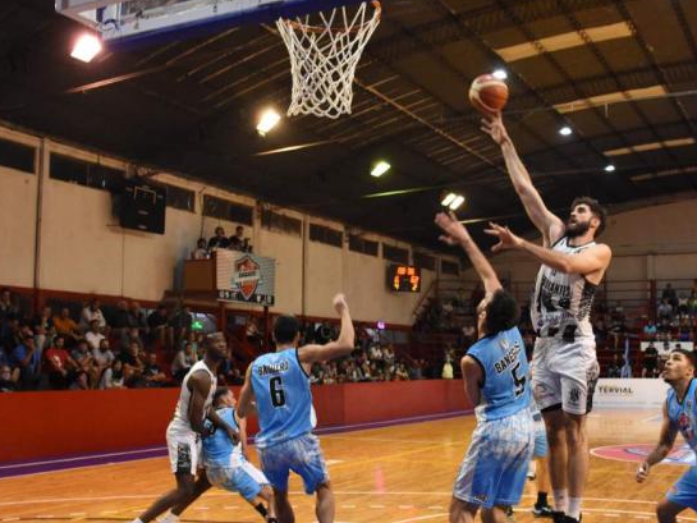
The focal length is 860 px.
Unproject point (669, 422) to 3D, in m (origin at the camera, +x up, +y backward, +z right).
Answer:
(-1.12, -5.84, 2.22)

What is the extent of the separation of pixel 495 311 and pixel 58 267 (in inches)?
626

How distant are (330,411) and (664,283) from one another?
68.0 ft

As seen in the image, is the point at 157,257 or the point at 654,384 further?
the point at 654,384

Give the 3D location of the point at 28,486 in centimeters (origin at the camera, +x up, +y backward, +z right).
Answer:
(-287, -1136, -407)

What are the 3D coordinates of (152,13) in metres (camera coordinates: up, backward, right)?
(2.20, -7.82, -1.73)

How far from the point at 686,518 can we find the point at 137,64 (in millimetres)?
13040

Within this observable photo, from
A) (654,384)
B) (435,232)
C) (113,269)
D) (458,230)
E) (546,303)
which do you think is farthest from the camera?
(435,232)

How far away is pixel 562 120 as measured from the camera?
2516 centimetres

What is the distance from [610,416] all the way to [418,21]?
12.1 metres

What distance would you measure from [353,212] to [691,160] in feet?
39.9

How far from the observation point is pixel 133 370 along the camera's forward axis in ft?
55.0

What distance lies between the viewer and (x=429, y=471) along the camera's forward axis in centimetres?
1224

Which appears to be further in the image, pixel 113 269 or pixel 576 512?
pixel 113 269

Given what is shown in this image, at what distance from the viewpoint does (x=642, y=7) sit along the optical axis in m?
17.9

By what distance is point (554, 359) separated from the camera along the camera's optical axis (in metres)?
5.51

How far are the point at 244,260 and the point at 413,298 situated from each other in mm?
12649

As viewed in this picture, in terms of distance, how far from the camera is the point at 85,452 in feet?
49.1

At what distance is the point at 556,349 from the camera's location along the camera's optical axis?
18.2 ft

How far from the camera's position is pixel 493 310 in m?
5.09

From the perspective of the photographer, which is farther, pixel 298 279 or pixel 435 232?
pixel 435 232

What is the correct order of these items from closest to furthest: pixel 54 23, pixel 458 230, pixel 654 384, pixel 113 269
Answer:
1. pixel 458 230
2. pixel 54 23
3. pixel 113 269
4. pixel 654 384

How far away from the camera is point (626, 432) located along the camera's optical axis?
18.0 meters
